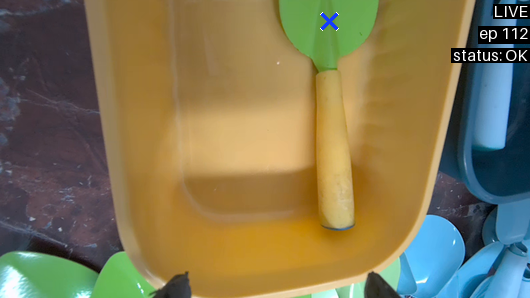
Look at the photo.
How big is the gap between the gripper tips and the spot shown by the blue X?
151 millimetres

